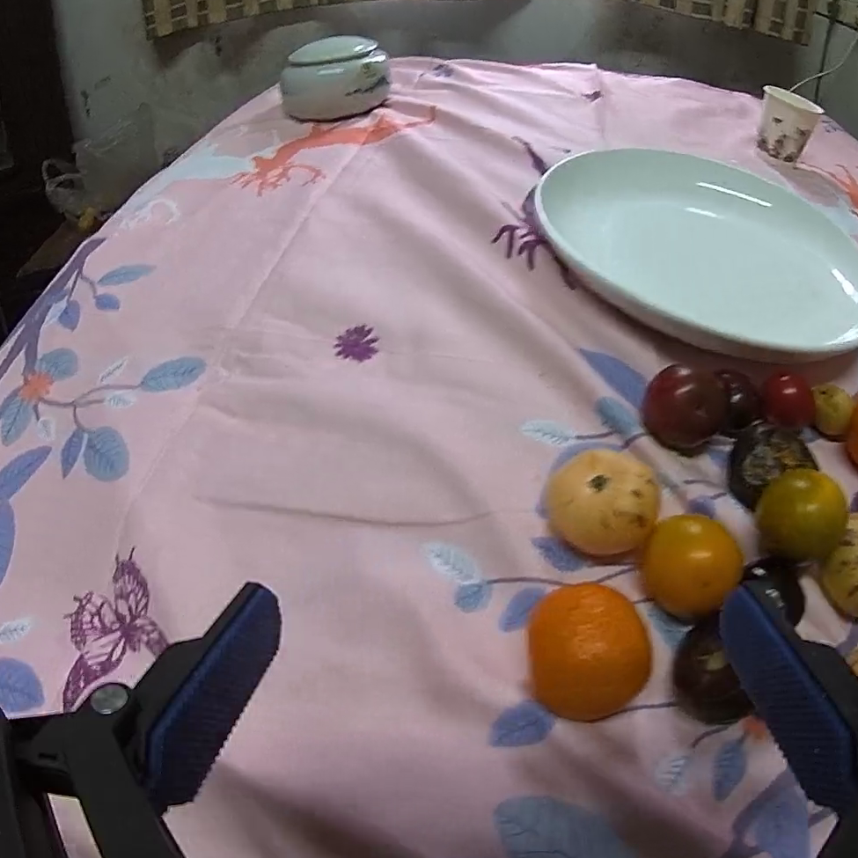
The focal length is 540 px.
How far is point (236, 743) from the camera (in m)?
0.150
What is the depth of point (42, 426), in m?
0.238
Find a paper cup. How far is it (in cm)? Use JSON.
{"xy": [788, 116], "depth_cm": 44.8}
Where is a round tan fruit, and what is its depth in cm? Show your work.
Position in the image: (603, 497)
Endpoints: (544, 503), (659, 503)
Apparent span = 659 - 544 = 115 px
Real span ≈ 4.5 cm
Distance = focal length · real span / apparent span = 540 · 4.5 / 115 = 21.1 cm
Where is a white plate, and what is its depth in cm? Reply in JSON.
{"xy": [700, 247], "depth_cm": 35.7}
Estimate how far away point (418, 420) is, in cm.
25.4
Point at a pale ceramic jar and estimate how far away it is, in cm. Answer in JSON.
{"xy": [339, 77], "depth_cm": 49.5}
